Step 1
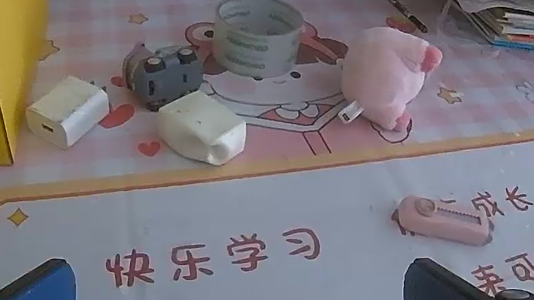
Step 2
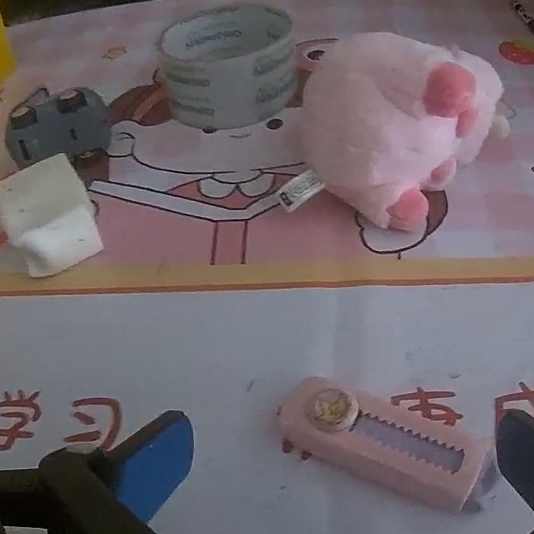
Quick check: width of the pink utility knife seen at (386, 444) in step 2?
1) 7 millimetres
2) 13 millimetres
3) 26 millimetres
3) 26 millimetres
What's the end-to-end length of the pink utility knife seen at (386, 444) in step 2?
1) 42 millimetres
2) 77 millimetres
2) 77 millimetres
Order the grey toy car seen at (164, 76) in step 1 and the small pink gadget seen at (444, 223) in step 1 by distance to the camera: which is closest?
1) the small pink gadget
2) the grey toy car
1) the small pink gadget
